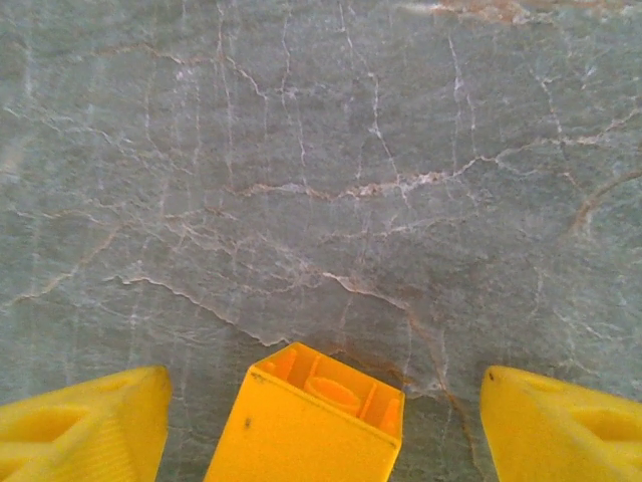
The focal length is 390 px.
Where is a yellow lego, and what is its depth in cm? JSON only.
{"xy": [311, 419], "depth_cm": 7.3}
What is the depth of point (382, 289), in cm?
10.3
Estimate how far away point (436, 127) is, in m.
0.105
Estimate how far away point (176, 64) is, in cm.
12.5
